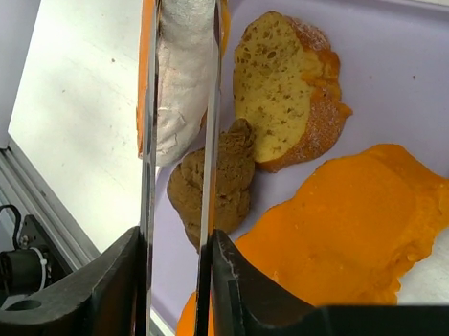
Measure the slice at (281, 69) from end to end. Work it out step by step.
True span ~ 11.2 cm
Endpoints: (263, 16), (312, 159)
Apparent span = sqrt((312 - 263)**2 + (159 - 16)**2) = 151 px
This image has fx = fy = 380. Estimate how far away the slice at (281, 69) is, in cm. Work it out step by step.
Distance from the camera = focal length * true span / apparent span = 380 * 11.2 / 151 = 28.2 cm
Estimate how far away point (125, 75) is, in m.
0.430
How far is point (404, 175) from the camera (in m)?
0.190
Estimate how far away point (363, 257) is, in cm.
19.9
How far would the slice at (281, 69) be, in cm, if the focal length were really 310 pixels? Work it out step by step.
Distance from the camera = focal length * true span / apparent span = 310 * 11.2 / 151 = 23.0 cm
